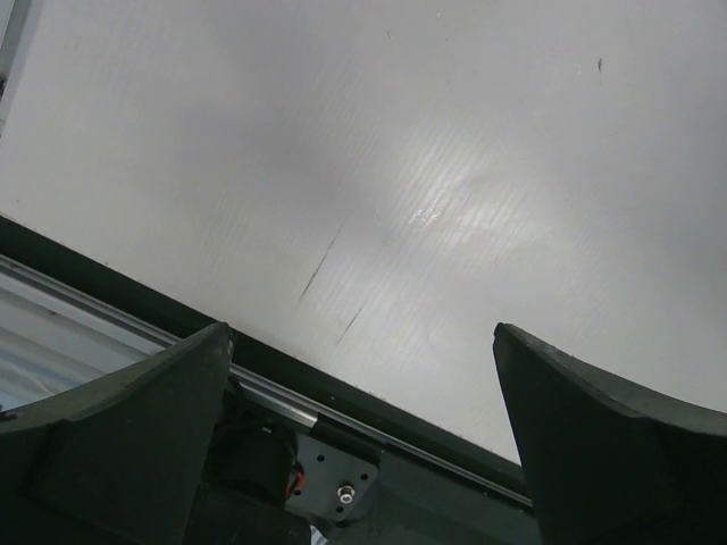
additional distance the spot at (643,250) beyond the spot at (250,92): 4 cm
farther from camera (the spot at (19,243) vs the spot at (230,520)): The spot at (19,243)
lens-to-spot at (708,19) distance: 26 cm
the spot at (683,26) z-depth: 26 cm
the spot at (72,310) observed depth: 30 cm
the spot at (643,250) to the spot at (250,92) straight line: 28 cm
